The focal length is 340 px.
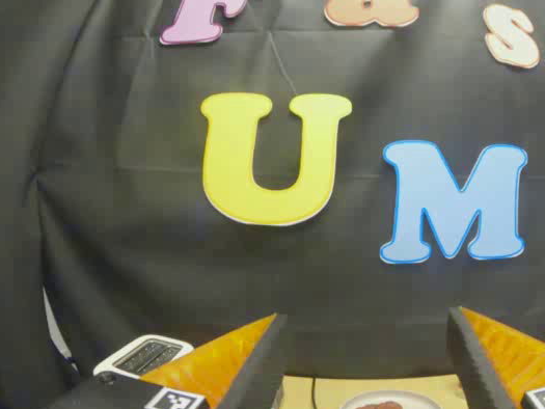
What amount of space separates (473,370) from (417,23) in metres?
0.94

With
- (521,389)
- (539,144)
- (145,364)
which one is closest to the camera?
(521,389)

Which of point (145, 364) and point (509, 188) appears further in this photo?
point (509, 188)

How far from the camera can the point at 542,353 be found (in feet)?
0.25

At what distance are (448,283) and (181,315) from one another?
0.67 m

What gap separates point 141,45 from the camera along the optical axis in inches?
32.83

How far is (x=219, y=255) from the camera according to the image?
78.4 cm

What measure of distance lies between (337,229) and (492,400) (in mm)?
673

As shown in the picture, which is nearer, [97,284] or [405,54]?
[405,54]

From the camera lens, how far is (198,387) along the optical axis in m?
0.09

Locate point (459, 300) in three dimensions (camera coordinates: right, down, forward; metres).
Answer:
(0.425, 0.277, 0.672)

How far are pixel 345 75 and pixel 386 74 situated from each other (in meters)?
0.10

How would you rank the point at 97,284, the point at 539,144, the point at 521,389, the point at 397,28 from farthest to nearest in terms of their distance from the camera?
the point at 97,284 → the point at 397,28 → the point at 539,144 → the point at 521,389

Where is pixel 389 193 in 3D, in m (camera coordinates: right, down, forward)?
(0.259, -0.025, 0.702)

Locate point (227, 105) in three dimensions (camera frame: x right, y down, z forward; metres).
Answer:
(-0.118, -0.267, 0.775)

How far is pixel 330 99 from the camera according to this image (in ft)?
2.39

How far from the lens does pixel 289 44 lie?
0.77m

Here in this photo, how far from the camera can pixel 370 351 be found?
72.4cm

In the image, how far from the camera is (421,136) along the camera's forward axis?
696 mm

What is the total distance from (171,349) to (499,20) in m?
1.32

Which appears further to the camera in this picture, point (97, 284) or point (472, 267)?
point (97, 284)

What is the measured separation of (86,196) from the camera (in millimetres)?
840

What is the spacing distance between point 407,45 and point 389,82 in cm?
14.3
